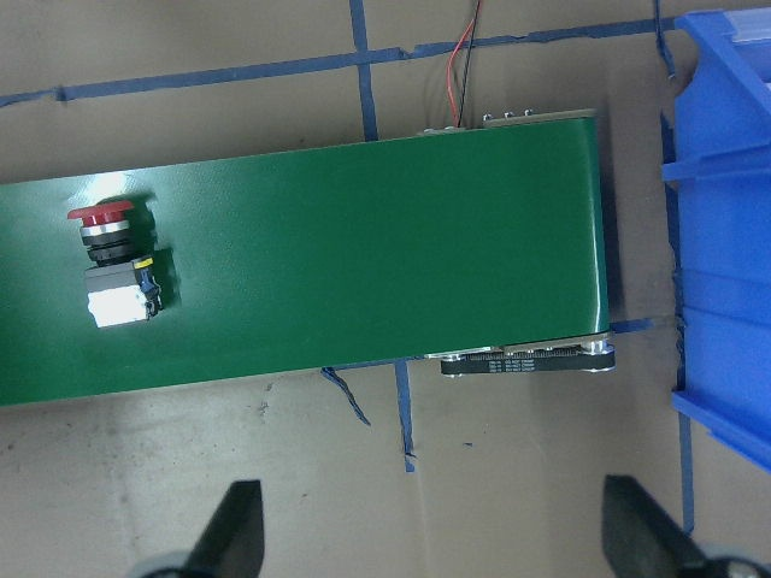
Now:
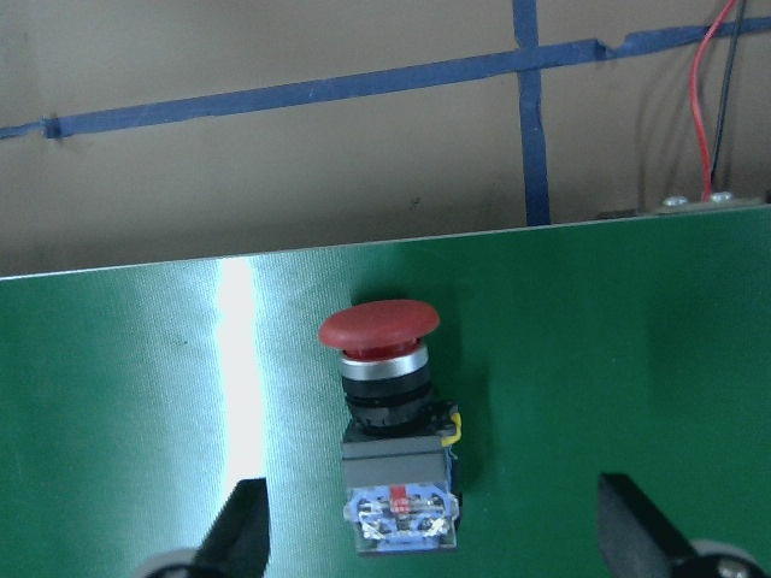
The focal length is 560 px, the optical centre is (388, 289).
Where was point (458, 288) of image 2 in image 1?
[322, 175]
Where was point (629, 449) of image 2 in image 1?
[410, 254]
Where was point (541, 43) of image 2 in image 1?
[369, 49]
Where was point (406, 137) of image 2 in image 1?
[293, 102]
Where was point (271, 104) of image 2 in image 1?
[209, 80]
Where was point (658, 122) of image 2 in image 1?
[434, 94]
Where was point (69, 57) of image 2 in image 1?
[70, 48]
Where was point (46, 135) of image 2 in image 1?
[56, 98]
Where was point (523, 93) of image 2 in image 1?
[360, 77]
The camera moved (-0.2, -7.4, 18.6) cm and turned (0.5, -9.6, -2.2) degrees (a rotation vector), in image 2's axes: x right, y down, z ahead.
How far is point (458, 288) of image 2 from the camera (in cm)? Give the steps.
In image 1: (322, 175)
Lens distortion: small
With the camera's turn undone = (322, 175) rotated by (-0.5, 9.6, 2.2) degrees = (420, 180)
Disparity in y = 180 - 288 = -108 px
Pixels from centre = 180 - 289 = -109 px
Depth = (focal length * move down - pixels from centre * move ahead) / disparity = (560 * (-7.4) - (-109) * 18.6) / (-108) = (-4144 - (-2027.4)) / (-108) = -2116.6 / (-108) = 19.6 cm
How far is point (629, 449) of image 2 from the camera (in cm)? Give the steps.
In image 1: (410, 254)
Lens distortion: small
With the camera's turn undone = (410, 254) rotated by (-0.5, 9.6, 2.2) degrees = (507, 261)
Disparity in y = 261 - 449 = -188 px
Pixels from centre = 261 - 289 = -28 px
Depth = (focal length * move down - pixels from centre * move ahead) / disparity = (560 * (-7.4) - (-28) * 18.6) / (-188) = (-4144 - (-520.8)) / (-188) = -3623.2 / (-188) = 19.3 cm
